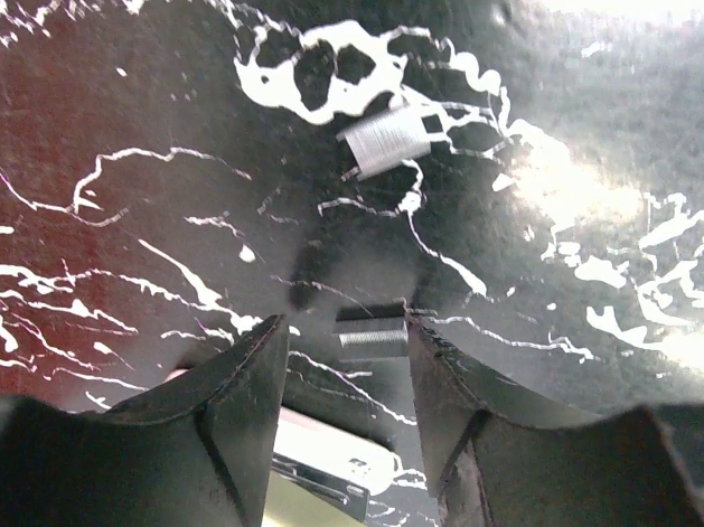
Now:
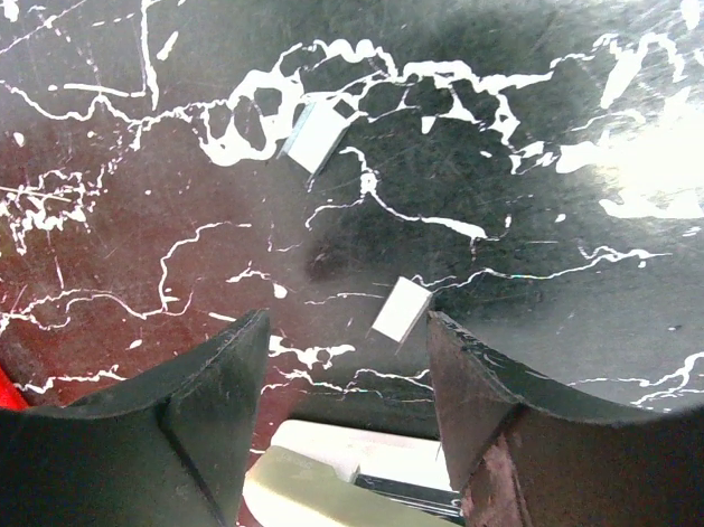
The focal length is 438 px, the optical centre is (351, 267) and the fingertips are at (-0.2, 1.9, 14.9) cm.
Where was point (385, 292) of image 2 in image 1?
[363, 300]
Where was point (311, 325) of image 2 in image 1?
[265, 297]
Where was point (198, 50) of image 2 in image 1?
out of view
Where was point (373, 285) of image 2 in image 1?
[354, 290]
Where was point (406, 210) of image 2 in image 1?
[430, 243]
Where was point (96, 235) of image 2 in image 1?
out of view
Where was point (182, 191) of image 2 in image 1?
[176, 98]
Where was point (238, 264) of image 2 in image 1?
[209, 208]
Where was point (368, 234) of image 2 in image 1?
[380, 245]
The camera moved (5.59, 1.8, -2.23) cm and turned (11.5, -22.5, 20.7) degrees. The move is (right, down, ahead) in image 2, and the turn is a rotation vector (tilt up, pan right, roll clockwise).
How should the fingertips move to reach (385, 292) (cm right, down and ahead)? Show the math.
Same point in image 1: (363, 300)
Lens distortion: small
Corrected for the turn = (363, 300) rotated by (-11.5, 22.5, -20.7) degrees = (578, 357)
Disparity in x = 578 - 385 = 193 px
Pixels from centre = 578 - 351 = 227 px
Depth = (focal length * move right - pixels from centre * move ahead) / disparity = (438 * 5.59 - 227 * (-2.23)) / 193 = (2448.42 - (-506.21)) / 193 = 2954.63 / 193 = 15.3 cm
Right of the camera = (x - centre x) * depth / focal length = (385 - 351) * 15.3 / 438 = 1.2 cm
Down from the camera = (y - centre y) * depth / focal length = (292 - 267) * 15.3 / 438 = 0.9 cm
Offset = (right, down, depth) - fingertips = (1.2, 0.9, 15.3) - (-0.2, 1.9, 14.9) = (1.4, -1.0, 0.4) cm
Between the fingers? maybe
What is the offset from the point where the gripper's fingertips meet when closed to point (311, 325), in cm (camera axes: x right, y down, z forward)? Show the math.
Same point in image 1: (265, 297)
Lens distortion: small
Corrected for the turn = (265, 297) rotated by (-11.5, 22.5, -20.7) degrees = (470, 386)
Disparity in x = 470 - 311 = 159 px
Pixels from centre = 470 - 351 = 119 px
Depth = (focal length * move right - pixels from centre * move ahead) / disparity = (438 * 5.59 - 119 * (-2.23)) / 159 = (2448.42 - (-265.37)) / 159 = 2713.79 / 159 = 17.1 cm
Right of the camera = (x - centre x) * depth / focal length = (311 - 351) * 17.1 / 438 = -1.6 cm
Down from the camera = (y - centre y) * depth / focal length = (325 - 267) * 17.1 / 438 = 2.3 cm
Offset = (right, down, depth) - fingertips = (-1.6, 2.3, 17.1) - (-0.2, 1.9, 14.9) = (-1.4, 0.4, 2.2) cm
Between the fingers? no
